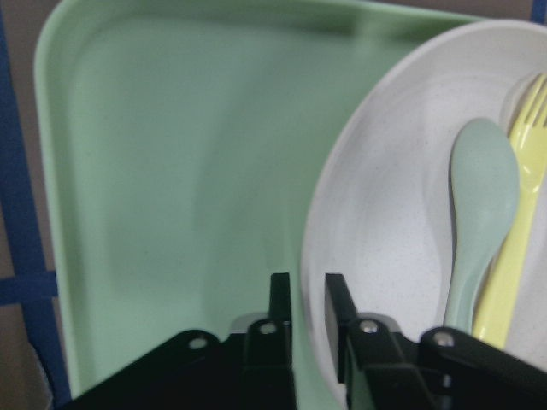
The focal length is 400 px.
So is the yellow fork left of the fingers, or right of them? Right
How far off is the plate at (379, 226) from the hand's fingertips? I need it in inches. 1.8in
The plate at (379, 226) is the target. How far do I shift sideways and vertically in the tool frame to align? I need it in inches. Right by 1.2in and up by 0.9in
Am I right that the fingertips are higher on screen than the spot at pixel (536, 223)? No
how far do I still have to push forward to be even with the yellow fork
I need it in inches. 2.2in
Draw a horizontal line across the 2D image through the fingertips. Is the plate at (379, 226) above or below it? Above
